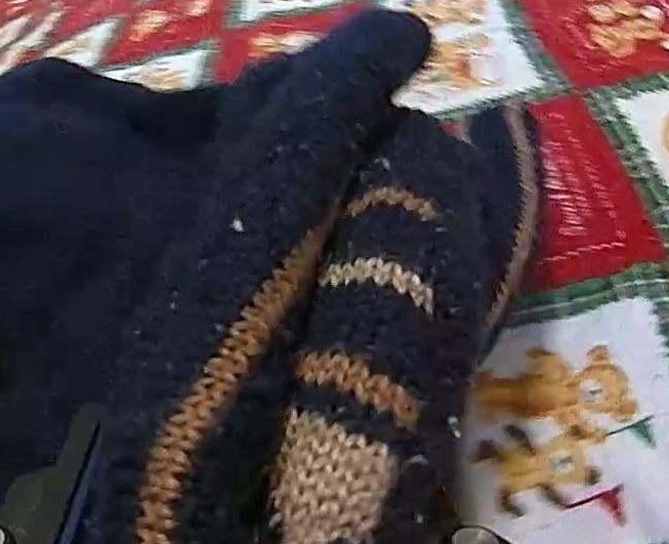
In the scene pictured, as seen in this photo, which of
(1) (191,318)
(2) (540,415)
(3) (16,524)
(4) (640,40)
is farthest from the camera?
(4) (640,40)

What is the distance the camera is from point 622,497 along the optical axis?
146mm

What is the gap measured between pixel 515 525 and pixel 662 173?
13.8 centimetres

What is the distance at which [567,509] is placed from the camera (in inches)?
5.89

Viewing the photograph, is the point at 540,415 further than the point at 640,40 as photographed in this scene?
No

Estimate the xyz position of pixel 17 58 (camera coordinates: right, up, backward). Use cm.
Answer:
(-28.7, 20.0, -50.6)

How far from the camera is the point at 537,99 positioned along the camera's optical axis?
25.8 centimetres

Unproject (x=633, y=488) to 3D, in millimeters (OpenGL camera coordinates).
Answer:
(81, -56, -147)

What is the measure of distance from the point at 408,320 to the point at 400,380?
0.036ft

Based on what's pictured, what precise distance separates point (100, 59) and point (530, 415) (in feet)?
1.295

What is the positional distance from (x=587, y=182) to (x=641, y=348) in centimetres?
7.2

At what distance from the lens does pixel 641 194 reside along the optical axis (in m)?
0.208

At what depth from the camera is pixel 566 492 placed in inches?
6.02

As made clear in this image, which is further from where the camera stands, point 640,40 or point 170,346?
point 640,40

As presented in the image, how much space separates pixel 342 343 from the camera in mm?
94

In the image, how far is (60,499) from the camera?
0.078m

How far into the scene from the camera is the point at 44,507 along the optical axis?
7.6cm

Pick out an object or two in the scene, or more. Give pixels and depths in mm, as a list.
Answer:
- sweater [217, 269]: 100 mm
